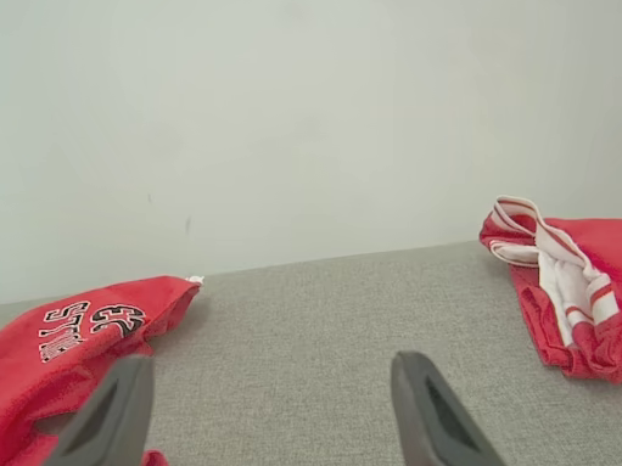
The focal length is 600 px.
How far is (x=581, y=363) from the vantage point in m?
0.282

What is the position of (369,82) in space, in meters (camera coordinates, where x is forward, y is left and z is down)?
(0.605, -0.054, -0.138)

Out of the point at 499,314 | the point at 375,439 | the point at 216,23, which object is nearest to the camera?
the point at 375,439

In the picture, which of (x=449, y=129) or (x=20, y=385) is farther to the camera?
(x=449, y=129)

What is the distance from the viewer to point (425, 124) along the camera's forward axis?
614 mm

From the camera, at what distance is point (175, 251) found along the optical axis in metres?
0.654

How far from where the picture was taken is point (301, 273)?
46.3 centimetres

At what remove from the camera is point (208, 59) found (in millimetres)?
602

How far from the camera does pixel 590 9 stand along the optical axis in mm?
585

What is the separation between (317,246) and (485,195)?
0.177m

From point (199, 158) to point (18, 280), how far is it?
0.252 metres

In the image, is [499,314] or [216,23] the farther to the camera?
[216,23]

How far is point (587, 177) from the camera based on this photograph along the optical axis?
2.043ft

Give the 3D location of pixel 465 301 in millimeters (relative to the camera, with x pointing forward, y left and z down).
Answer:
(374, -95, 42)

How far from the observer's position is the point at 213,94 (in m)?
0.611

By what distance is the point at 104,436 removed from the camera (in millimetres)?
86

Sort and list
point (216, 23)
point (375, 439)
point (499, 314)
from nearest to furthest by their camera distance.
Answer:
1. point (375, 439)
2. point (499, 314)
3. point (216, 23)

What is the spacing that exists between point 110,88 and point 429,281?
1.245 ft

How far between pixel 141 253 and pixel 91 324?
0.323m

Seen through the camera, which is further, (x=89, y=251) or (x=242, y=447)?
(x=89, y=251)

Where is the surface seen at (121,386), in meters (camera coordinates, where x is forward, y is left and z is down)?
(0.098, 0.032, 0.026)

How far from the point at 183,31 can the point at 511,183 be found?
0.347m

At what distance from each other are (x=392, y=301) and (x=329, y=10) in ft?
1.034
